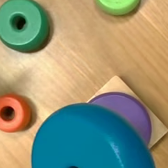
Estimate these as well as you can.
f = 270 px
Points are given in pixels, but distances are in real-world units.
A straight line from the spot at x=135, y=123 to the spot at x=71, y=33 would be 0.129m long.
Of the spot at x=134, y=68 and the spot at x=124, y=139, the one in front from the camera's view is the spot at x=124, y=139.
Measured from the camera, the spot at x=124, y=111 is 0.268m away.
Comparing the spot at x=145, y=85 with the spot at x=135, y=123, the nearer to the camera is the spot at x=135, y=123.
The camera sees the spot at x=45, y=31 at a depth of 0.313m.
The distance from the camera to the spot at x=71, y=33 comes out to 0.321m.
A string stretched from the spot at x=145, y=85 to the spot at x=124, y=111 would measure 0.055m.
